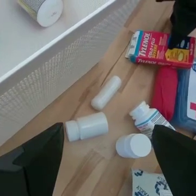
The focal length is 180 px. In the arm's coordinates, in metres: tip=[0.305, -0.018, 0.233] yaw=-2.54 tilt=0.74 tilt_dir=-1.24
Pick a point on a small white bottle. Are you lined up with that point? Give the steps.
Small white bottle: at (86, 126)
Spot straight below the gripper: (67, 155)
Error right in the image ≈ 0.031 m
Error up in the image ≈ 0.050 m
Image right, in the arm's axes = (cos(yaw), sin(yaw)) = (cos(-2.54), sin(-2.54)) = (-0.824, -0.566)
Image up, in the arm's axes = (-sin(yaw), cos(yaw)) = (0.566, -0.824)
Move = error right × image right + error up × image up = 0.031 × (-0.824, -0.566) + 0.050 × (0.566, -0.824) = (0.003, -0.059) m
Target = tip + move = (0.305, -0.018) + (0.003, -0.059) = (0.308, -0.077) m
Length of the move = √(0.003² + (-0.059)²) = 0.059 m
Lined up (within 0.02 m)? 0.059 ≥ 0.02, so no
